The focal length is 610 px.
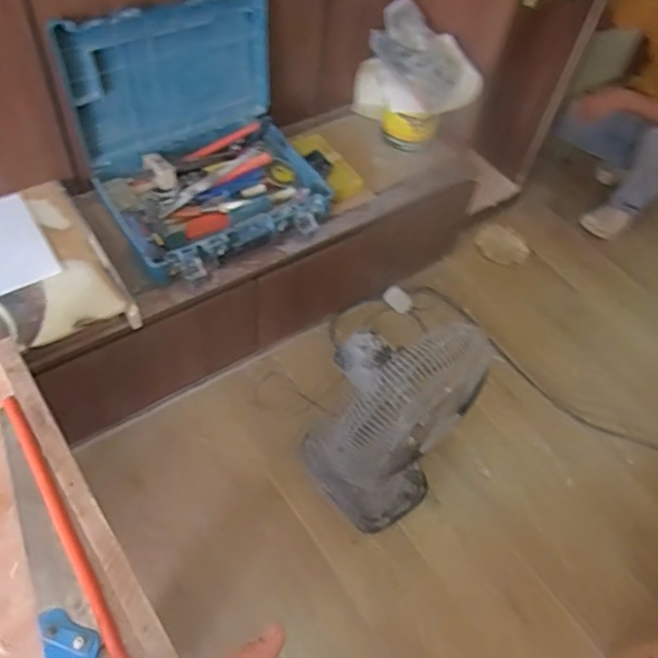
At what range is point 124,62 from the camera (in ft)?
4.196

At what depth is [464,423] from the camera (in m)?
1.678

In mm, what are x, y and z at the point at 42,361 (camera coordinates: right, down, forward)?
(-550, 63, 1182)

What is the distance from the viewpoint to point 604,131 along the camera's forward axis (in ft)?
6.530

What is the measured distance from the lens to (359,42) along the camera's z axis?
64.11 inches

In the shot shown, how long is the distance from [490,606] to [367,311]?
84.6 centimetres

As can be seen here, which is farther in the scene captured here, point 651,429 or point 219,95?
point 651,429

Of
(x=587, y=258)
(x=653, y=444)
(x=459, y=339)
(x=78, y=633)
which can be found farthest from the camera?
(x=587, y=258)

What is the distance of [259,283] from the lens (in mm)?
1457

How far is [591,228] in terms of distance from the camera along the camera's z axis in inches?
82.39

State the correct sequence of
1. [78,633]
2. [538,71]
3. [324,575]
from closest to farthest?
[78,633]
[324,575]
[538,71]

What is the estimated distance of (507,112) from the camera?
1911 mm

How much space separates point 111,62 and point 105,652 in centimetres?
108.4

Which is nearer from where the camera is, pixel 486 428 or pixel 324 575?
pixel 324 575

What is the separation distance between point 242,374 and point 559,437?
88.5 centimetres

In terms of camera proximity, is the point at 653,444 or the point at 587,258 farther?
the point at 587,258

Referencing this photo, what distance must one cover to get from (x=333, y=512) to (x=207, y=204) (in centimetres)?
79.3

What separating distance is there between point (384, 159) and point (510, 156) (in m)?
0.508

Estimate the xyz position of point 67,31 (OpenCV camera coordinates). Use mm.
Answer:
(-494, -562, 1148)

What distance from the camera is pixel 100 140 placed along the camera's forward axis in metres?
1.363

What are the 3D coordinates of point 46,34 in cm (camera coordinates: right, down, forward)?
(-53.3, -55.5, 114.8)

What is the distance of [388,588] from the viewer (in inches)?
55.62

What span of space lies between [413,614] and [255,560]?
38.0 cm
